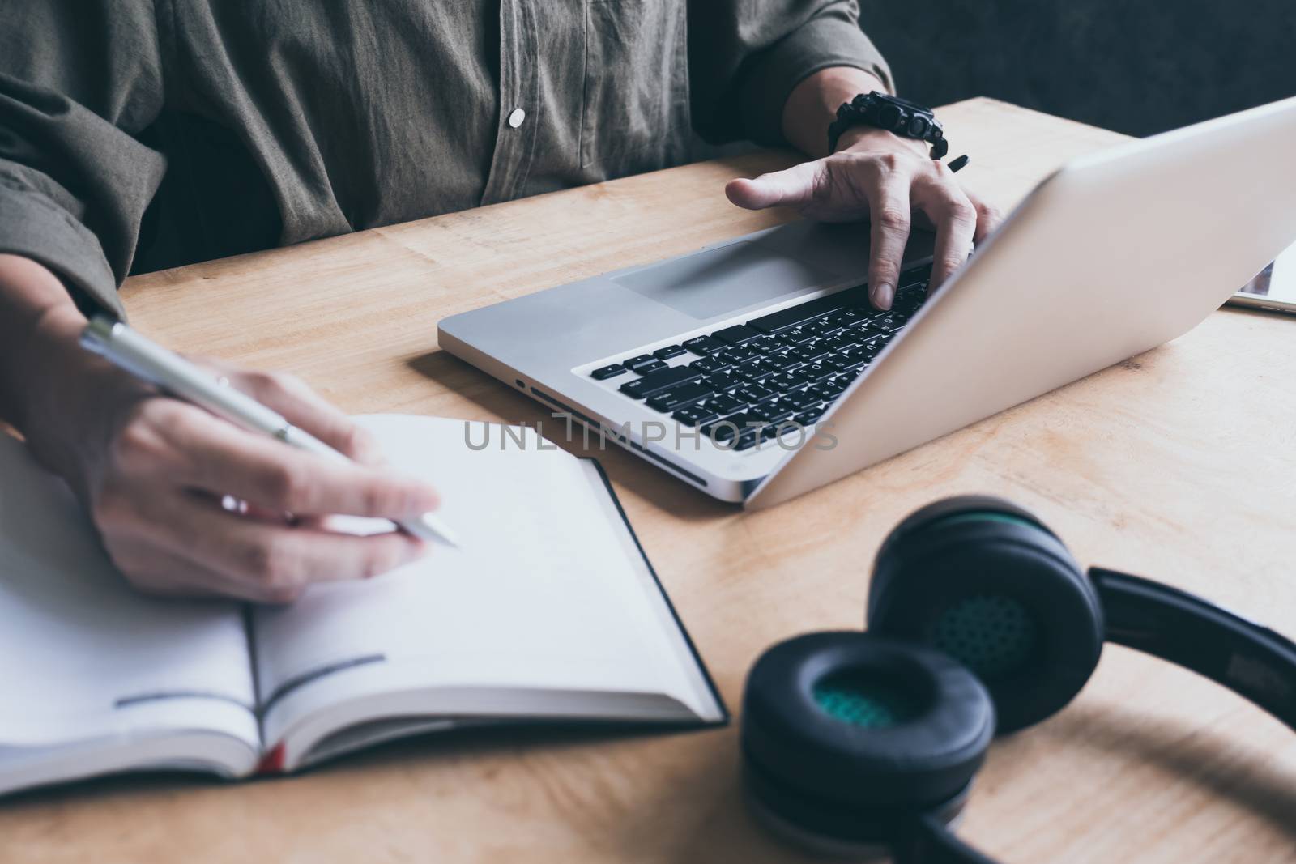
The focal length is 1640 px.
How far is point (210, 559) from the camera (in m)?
0.592
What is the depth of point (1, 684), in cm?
56.4
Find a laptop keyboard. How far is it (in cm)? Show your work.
Position in the image: (769, 365)
Opposite edges: (628, 397), (922, 304)
Span in pixels = sqrt((922 - 628)**2 + (397 - 304)**2) = 308 px
Physical span ~ 14.8 cm
Depth = focal length * physical span / span in pixels = 1640 * 14.8 / 308 = 78.8 cm
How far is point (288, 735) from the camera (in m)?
0.564
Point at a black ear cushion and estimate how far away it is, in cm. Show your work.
Position in the image: (850, 747)
Opposite edges: (742, 734), (993, 729)
Span in pixels = sqrt((993 - 742)**2 + (734 - 729)**2) = 251 px
Physical span ~ 8.2 cm
Depth = focal length * physical span / span in pixels = 1640 * 8.2 / 251 = 53.6 cm
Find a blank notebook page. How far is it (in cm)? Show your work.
Position in the image: (481, 587)
Opposite edges: (256, 634), (641, 559)
Span in pixels = sqrt((641 - 256)**2 + (634 - 559)**2) = 392 px
Physical span ~ 14.6 cm
Depth = focal length * physical span / span in pixels = 1640 * 14.6 / 392 = 61.1 cm
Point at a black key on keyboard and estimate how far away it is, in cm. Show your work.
Position in the image: (803, 311)
Opposite edges: (749, 326), (859, 294)
Span in pixels = sqrt((859 - 749)**2 + (326 - 294)**2) = 115 px
Physical span ~ 6.0 cm
Depth = focal length * physical span / span in pixels = 1640 * 6.0 / 115 = 85.6 cm
